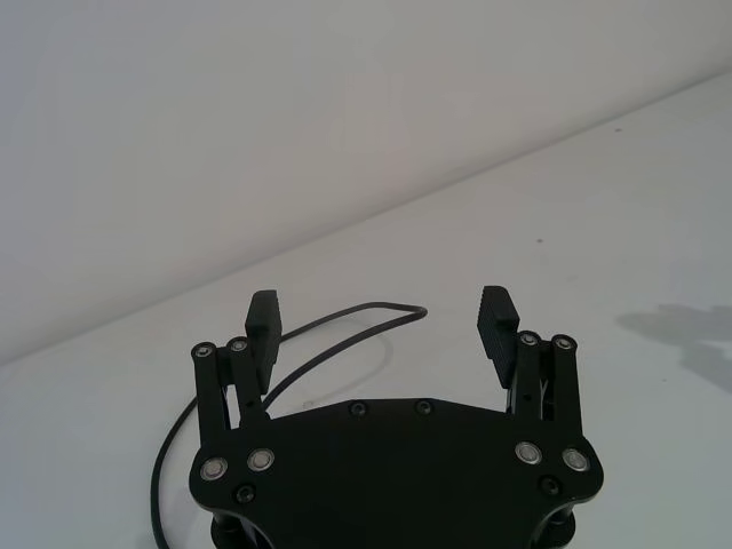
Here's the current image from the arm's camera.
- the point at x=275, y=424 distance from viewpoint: 12 centimeters.
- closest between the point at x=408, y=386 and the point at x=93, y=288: The point at x=408, y=386.
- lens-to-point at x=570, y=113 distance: 69 centimeters.
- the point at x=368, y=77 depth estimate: 53 centimeters.
